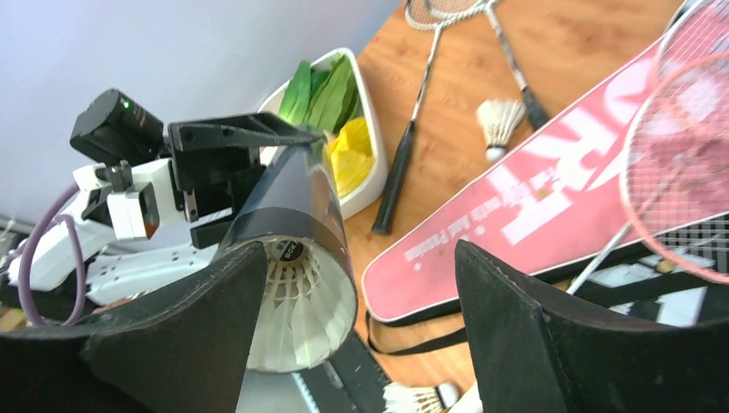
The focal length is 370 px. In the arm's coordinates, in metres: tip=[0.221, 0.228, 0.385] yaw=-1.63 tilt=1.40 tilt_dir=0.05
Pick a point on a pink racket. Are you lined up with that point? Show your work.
Pink racket: at (674, 176)
Where the gripper would land if lowered vertically: (348, 250)
Gap right in the picture ≈ 0.182 m
Gap up in the picture ≈ 0.151 m
Picture right, in the arm's axes = (cos(yaw), sin(yaw)) = (cos(-1.63), sin(-1.63)) = (-0.059, -0.998)
Picture up, in the arm's axes = (-sin(yaw), cos(yaw)) = (0.998, -0.059)
Move = gap right × picture right + gap up × picture up = 0.182 × (-0.059, -0.998) + 0.151 × (0.998, -0.059) = (0.140, -0.191) m
Goal = tip + move = (0.221, 0.228) + (0.140, -0.191) = (0.361, 0.037) m
Distance to move = √(0.140² + (-0.191)²) = 0.237 m
Lined up (within 0.02 m)? 0.237 ≥ 0.02, so no
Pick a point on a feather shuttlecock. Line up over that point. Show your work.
Feather shuttlecock: at (499, 114)
Where the gripper would land if lowered vertically: (348, 250)
Gap right in the picture ≈ 0.032 m
Gap up in the picture ≈ 0.297 m
Picture right, in the arm's axes = (cos(yaw), sin(yaw)) = (cos(-1.63), sin(-1.63)) = (-0.059, -0.998)
Picture up, in the arm's axes = (-sin(yaw), cos(yaw)) = (0.998, -0.059)
Move = gap right × picture right + gap up × picture up = 0.032 × (-0.059, -0.998) + 0.297 × (0.998, -0.059) = (0.295, -0.049) m
Goal = tip + move = (0.221, 0.228) + (0.295, -0.049) = (0.516, 0.179) m
Distance to move = √(0.295² + (-0.049)²) = 0.299 m
Lined up before moving (within 0.02 m)? 0.299 ≥ 0.02, so no
